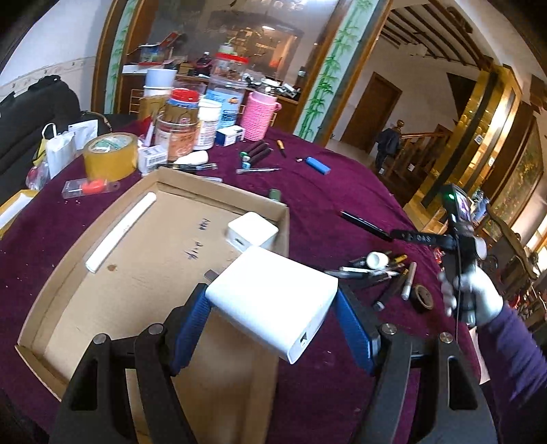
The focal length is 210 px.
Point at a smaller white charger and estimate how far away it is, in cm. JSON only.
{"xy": [252, 232], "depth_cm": 25.1}
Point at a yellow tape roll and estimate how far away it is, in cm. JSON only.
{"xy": [110, 155], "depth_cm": 24.2}
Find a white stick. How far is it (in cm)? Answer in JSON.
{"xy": [120, 229], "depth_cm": 20.0}
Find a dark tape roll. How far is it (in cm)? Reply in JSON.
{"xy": [422, 298], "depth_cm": 30.5}
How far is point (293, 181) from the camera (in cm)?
46.0
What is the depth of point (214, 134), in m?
0.43
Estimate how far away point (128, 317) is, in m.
0.15
